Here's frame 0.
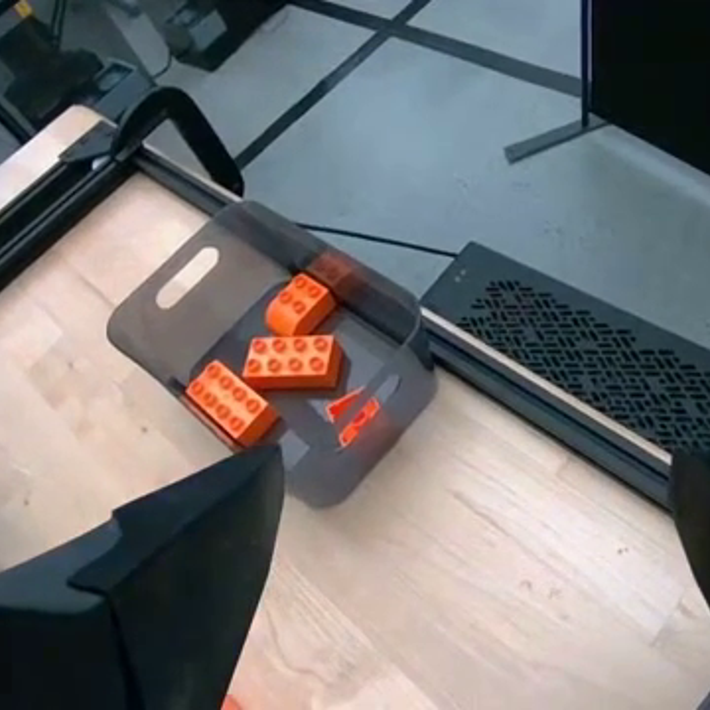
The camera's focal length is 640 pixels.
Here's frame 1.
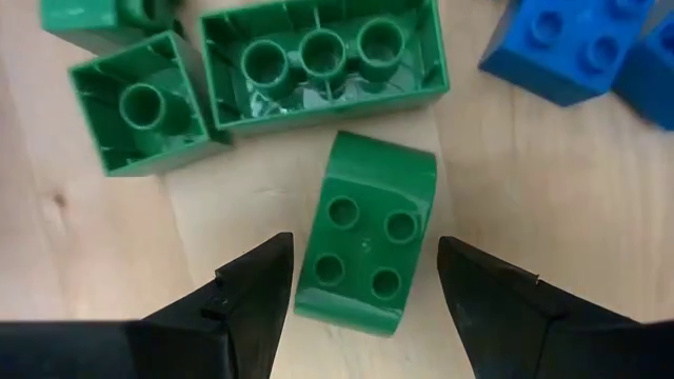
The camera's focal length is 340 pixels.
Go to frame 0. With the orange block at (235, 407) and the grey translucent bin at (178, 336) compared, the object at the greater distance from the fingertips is the grey translucent bin.
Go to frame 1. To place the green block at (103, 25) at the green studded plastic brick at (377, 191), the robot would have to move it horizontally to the right in the image.
